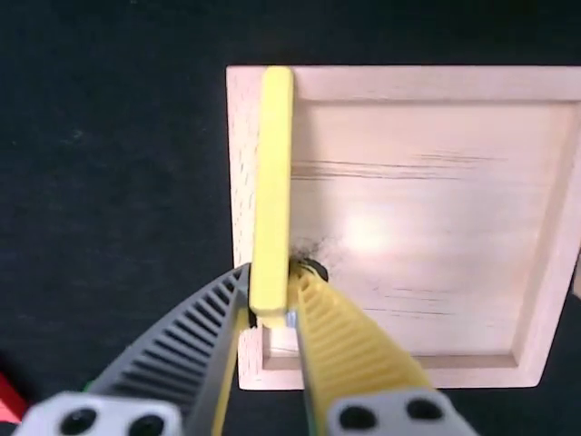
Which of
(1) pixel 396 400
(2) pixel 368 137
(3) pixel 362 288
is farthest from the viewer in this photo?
(3) pixel 362 288

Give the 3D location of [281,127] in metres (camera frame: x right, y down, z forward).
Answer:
(0.000, -0.021, 0.103)

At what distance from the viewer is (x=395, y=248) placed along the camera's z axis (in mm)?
133

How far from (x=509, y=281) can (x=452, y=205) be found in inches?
1.42

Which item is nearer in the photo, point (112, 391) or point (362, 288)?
point (112, 391)

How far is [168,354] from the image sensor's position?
0.089 m

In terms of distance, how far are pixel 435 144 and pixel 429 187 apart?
13 mm

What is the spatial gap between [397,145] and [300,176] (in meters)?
0.029

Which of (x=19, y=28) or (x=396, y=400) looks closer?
(x=396, y=400)

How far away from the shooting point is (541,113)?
11.5 cm

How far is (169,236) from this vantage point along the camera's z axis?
0.126 meters

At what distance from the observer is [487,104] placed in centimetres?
11.3

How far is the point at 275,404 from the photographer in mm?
159

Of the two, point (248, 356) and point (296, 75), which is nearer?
point (296, 75)

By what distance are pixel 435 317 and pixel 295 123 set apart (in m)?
0.083

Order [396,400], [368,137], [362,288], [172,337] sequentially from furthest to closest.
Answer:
[362,288] > [368,137] > [172,337] > [396,400]

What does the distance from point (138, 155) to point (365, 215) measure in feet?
0.228

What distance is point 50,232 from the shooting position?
126mm

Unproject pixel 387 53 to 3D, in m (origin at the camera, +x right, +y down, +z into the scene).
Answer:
(0.027, -0.041, 0.107)

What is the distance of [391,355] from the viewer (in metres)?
0.090

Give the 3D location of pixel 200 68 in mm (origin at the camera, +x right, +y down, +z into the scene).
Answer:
(-21, -38, 108)

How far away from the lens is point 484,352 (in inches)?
5.91
